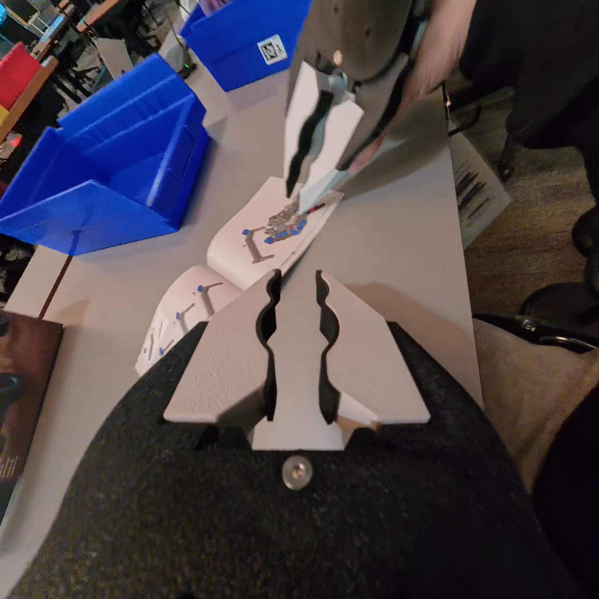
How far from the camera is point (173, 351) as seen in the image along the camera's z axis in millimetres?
82

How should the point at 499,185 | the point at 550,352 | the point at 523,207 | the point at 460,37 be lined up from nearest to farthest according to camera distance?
the point at 460,37, the point at 550,352, the point at 499,185, the point at 523,207

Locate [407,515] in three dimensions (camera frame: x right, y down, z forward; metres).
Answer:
(0.019, 0.038, 0.044)

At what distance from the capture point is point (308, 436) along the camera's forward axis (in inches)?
6.92

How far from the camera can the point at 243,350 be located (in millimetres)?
83

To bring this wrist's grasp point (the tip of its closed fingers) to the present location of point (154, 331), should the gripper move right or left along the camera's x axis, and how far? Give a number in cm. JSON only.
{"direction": "left", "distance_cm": 15.1}

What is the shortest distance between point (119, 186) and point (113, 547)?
57.6 centimetres

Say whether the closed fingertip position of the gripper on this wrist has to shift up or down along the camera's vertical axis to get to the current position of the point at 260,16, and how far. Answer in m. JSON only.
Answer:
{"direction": "up", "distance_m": 0.403}

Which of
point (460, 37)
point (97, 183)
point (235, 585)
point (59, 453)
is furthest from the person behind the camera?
point (59, 453)

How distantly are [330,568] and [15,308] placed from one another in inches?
26.69

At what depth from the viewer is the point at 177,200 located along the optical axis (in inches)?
12.76

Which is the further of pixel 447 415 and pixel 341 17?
pixel 341 17

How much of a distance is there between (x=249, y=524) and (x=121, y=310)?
1.174 feet

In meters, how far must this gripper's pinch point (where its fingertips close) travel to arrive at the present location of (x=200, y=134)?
0.35

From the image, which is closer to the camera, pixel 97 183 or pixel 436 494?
pixel 436 494

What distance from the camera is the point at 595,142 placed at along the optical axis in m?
0.15

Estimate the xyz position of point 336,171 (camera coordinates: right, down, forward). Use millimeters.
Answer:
(29, -100, 197)

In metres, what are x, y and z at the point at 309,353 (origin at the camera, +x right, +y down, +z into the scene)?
(0.008, 0.043, 0.198)

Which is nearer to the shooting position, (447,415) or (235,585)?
(235,585)

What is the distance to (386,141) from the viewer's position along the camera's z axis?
9.62 inches

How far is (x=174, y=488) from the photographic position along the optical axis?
48 mm

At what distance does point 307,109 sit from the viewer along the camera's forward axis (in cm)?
19.5

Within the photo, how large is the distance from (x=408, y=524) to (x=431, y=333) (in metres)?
0.14

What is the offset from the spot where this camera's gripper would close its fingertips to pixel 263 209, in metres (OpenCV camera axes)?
(-0.040, -0.086, 0.127)

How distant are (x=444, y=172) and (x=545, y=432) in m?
0.20

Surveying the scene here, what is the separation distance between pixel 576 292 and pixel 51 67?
101.51 inches

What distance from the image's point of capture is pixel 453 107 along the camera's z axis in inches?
39.94
